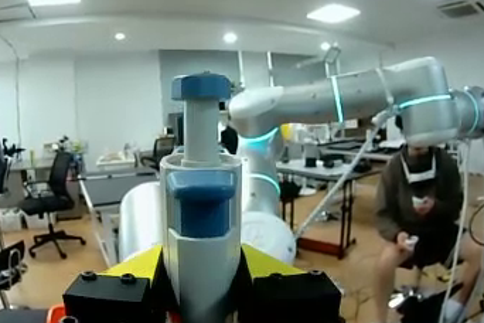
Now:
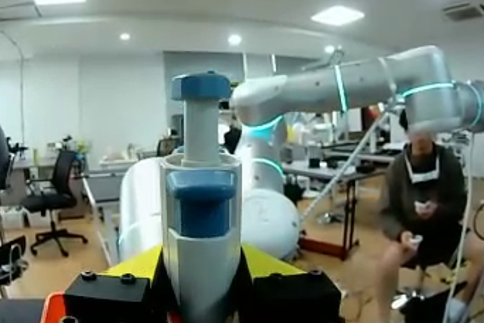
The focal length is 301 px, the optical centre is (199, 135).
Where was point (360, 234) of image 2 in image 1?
[357, 232]
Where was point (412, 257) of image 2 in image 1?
[408, 257]
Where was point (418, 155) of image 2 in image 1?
[414, 155]
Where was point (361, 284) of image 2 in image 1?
[359, 283]
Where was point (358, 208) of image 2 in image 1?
[355, 206]
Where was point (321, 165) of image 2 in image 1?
[318, 163]
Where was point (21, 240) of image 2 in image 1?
[20, 244]
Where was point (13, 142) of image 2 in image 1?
[9, 143]
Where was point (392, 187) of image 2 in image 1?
[389, 188]
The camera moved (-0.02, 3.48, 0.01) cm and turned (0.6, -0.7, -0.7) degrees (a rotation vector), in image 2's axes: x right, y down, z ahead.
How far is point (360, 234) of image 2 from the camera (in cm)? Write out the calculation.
Same point in image 1: (357, 232)
Lens distortion: too large to triangulate
Depth ≈ 258.6 cm
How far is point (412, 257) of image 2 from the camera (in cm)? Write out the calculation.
Same point in image 1: (408, 257)
Lens distortion: too large to triangulate
Depth ≈ 120.1 cm
